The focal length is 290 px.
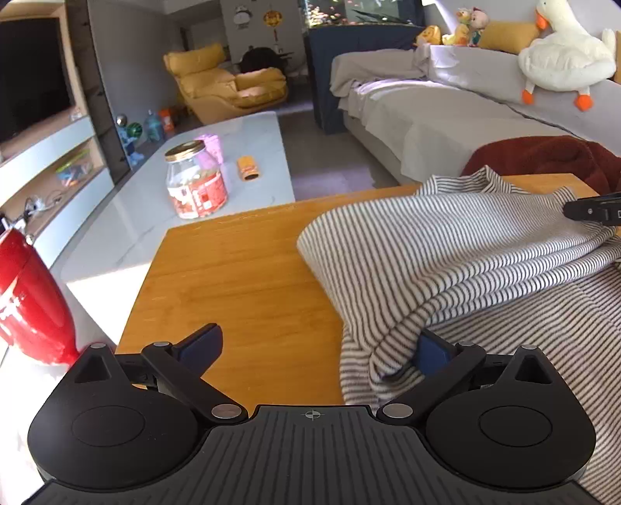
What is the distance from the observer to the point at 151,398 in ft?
0.192

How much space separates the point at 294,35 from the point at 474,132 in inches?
202.17

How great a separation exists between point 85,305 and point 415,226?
70.0 centimetres

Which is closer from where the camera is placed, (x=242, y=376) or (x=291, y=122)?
(x=242, y=376)

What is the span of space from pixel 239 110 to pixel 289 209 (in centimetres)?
180.7

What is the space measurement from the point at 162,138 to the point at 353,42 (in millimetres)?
2810

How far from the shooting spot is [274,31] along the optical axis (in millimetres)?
4225

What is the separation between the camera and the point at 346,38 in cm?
165.9

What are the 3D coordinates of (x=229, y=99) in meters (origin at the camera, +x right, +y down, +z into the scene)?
(-0.572, -1.088, 1.741)

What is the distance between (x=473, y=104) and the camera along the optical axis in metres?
0.946

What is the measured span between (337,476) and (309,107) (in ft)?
11.259

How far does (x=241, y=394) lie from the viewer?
15.2 centimetres

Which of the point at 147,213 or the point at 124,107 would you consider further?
the point at 124,107

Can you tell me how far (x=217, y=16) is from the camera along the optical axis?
4.009m

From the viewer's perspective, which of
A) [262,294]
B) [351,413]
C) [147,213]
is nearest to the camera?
[351,413]

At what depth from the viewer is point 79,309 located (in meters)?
0.924

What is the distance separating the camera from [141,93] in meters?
2.795

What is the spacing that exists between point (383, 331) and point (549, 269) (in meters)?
0.127

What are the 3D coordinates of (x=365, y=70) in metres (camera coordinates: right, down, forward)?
(0.355, -1.249, 1.640)

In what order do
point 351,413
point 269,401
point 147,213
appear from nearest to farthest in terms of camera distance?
point 351,413 < point 269,401 < point 147,213

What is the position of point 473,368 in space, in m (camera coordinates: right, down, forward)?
(0.051, 0.035, 0.077)

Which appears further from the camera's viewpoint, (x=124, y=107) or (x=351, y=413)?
(x=124, y=107)

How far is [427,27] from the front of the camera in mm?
1576
